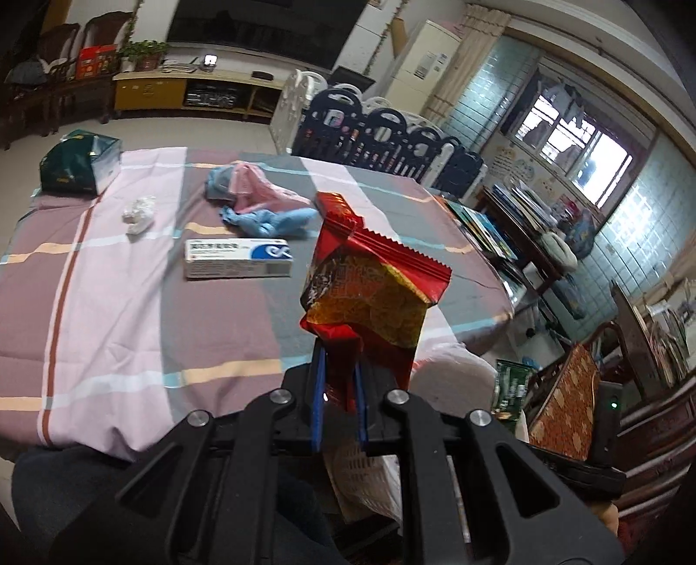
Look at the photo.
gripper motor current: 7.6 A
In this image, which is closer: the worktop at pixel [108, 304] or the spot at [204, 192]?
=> the worktop at pixel [108, 304]
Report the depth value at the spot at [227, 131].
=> roughly 67.3 in
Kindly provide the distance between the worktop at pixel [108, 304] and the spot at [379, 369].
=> roughly 11.3 in
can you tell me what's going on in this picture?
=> a black gripper is holding up a shiny packet in front of a table with a plaid cloth, in a lived-in room with a window and some chairs.
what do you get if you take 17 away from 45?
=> it's 28
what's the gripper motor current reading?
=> the gripper motor current is 7.6 A.
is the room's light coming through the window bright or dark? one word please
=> bright
